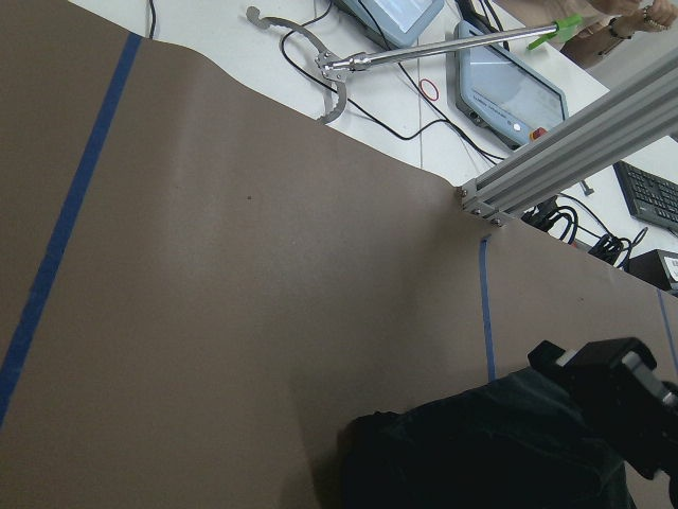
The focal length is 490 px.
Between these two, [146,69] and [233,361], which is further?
[146,69]

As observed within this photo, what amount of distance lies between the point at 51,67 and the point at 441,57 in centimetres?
68.8

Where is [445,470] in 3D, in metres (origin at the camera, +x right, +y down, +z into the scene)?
(0.084, 0.170, 0.392)

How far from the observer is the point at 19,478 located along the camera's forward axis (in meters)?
0.262

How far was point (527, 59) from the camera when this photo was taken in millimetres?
1074

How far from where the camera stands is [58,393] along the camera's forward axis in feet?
0.939

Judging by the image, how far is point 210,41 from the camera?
598 mm

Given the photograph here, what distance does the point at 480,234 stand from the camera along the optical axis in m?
0.567

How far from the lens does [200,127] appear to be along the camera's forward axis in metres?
0.411

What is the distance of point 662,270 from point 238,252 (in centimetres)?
83.5

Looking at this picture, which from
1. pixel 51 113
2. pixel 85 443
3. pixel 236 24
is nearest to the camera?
pixel 85 443

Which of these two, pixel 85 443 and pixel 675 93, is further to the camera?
pixel 675 93

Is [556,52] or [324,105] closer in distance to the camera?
[324,105]

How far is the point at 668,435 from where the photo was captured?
292 millimetres

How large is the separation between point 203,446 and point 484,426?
253 mm

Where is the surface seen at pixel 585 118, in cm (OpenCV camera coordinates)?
(22.5, -12.7, 45.0)

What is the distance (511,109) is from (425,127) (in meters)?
0.226

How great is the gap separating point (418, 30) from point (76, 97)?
24.17 inches

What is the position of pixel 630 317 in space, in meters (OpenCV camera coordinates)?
(0.409, 0.085, 0.691)

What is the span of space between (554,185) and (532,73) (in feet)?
1.917

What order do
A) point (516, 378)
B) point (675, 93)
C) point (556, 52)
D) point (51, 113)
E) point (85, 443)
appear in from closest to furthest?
point (85, 443) < point (51, 113) < point (675, 93) < point (516, 378) < point (556, 52)

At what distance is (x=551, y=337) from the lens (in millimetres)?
569

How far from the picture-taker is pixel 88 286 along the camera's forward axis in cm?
31.7
